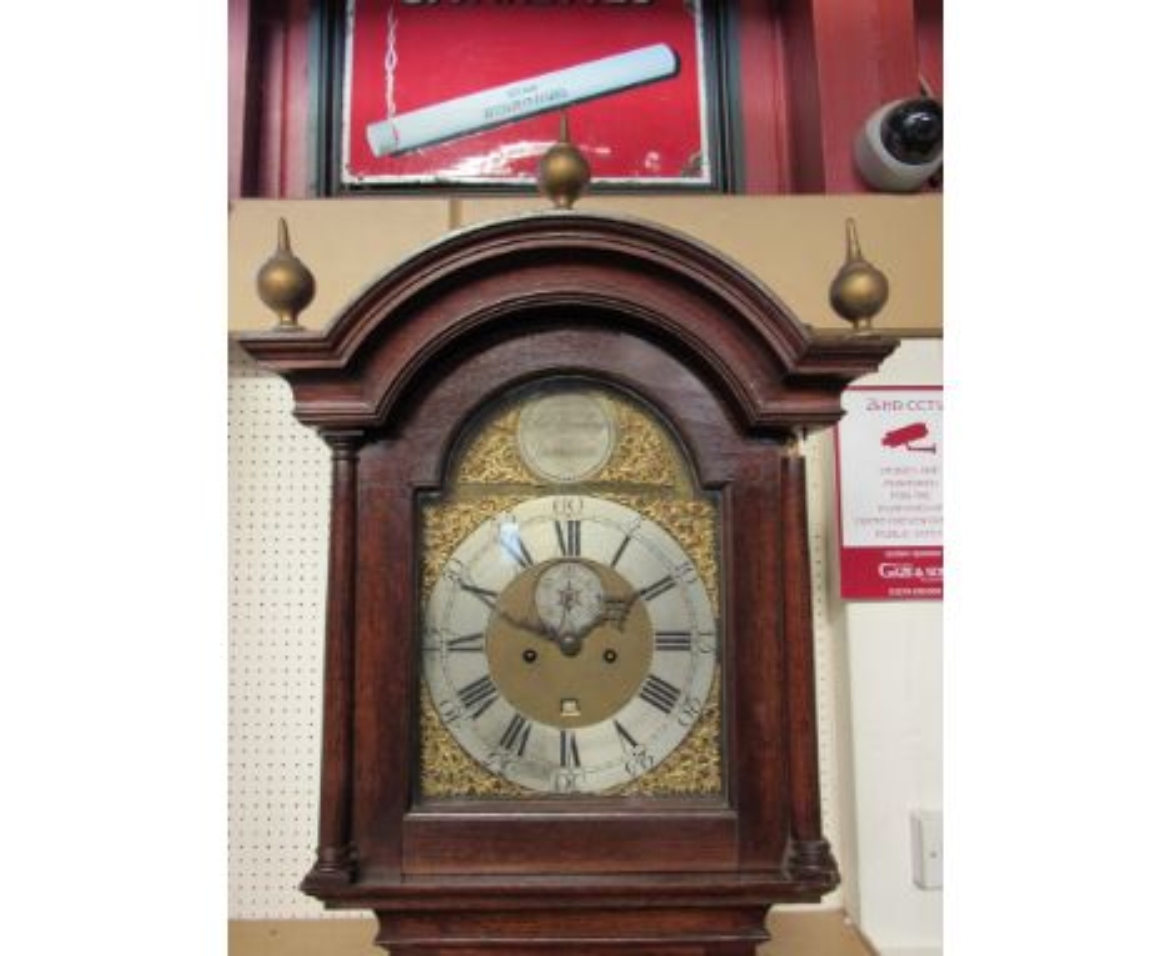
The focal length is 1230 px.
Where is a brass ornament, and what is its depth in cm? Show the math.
Pixel: (859, 286)
Edge pixels: (851, 221), (861, 331)
Size in pixels = √((861 − 851)² + (331 − 221)²) = 110 px
Real size ≈ 10.8 cm
Depth = focal length × real size ÷ size in pixels = 1230 × 10.8 ÷ 110 = 120.8 cm
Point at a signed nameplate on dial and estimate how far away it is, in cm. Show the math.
Pixel: (566, 436)
Edge pixels: (519, 444), (614, 426)
Size in pixels = √((614 − 519)² + (444 − 426)²) = 97 px
Real size ≈ 9.8 cm
Depth = focal length × real size ÷ size in pixels = 1230 × 9.8 ÷ 97 = 124.3 cm
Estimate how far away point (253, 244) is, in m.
1.57
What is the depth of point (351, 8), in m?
1.73
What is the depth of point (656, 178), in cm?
170.0
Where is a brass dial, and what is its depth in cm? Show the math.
Pixel: (564, 649)
Edge pixels: (526, 714), (611, 569)
Size in pixels = √((611 − 526)² + (714 − 569)²) = 168 px
Real size ≈ 16.7 cm
Depth = focal length × real size ÷ size in pixels = 1230 × 16.7 ÷ 168 = 122.3 cm
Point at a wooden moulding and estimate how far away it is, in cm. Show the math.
Pixel: (566, 284)
Edge pixels: (241, 339), (897, 344)
Size in pixels = √((897 − 241)² + (344 − 339)²) = 656 px
Real size ≈ 64.3 cm
Depth = focal length × real size ÷ size in pixels = 1230 × 64.3 ÷ 656 = 120.6 cm
